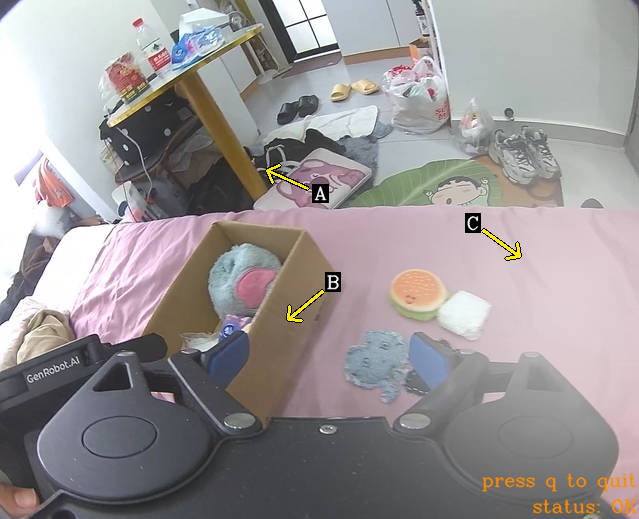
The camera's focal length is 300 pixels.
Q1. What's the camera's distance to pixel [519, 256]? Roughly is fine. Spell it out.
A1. twenty-nine centimetres

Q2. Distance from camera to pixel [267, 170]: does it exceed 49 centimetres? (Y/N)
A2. Y

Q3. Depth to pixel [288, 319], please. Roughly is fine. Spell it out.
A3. twenty-seven centimetres

